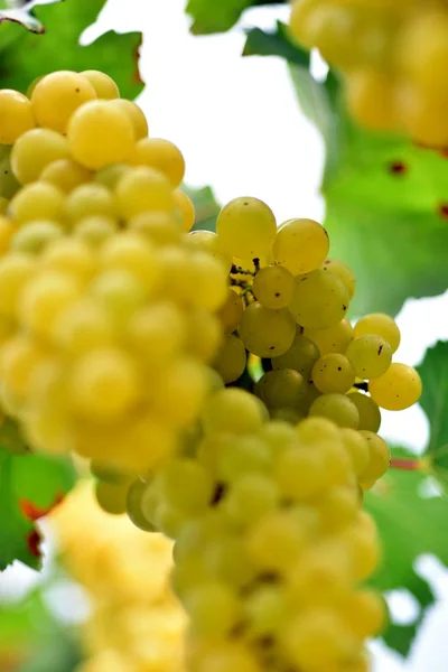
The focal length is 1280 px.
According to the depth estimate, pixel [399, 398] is 342 mm from the camera.
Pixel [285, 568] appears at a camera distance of 250 mm.
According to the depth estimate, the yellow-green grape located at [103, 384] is 230 mm from the camera.
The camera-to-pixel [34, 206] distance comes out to 275 mm.
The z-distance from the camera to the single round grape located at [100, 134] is 287 mm.
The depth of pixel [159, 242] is 262 mm.
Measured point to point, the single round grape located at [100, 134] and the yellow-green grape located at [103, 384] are 79 mm apart.
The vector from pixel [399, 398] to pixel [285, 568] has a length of 103 mm.
